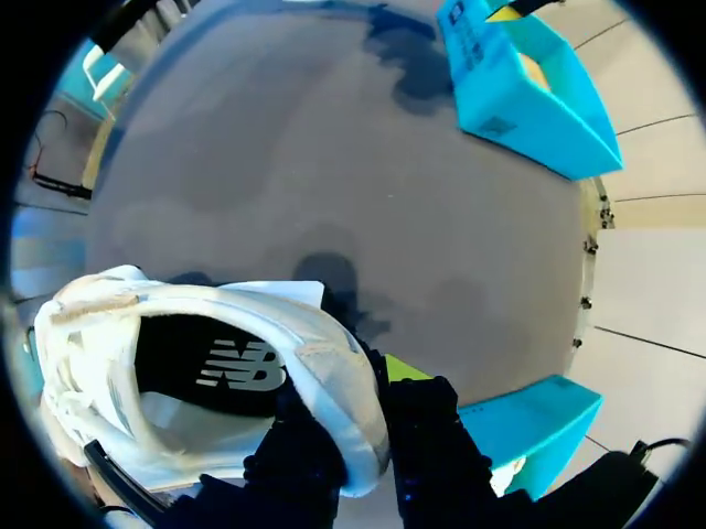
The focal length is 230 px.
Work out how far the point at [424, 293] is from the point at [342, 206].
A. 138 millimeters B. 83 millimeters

A.

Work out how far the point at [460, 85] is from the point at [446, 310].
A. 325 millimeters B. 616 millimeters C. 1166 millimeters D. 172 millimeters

A.

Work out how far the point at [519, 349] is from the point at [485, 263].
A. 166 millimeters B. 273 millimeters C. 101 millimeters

A.

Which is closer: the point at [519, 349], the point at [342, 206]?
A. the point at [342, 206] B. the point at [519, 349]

A.

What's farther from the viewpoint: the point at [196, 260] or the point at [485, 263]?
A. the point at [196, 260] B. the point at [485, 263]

B.

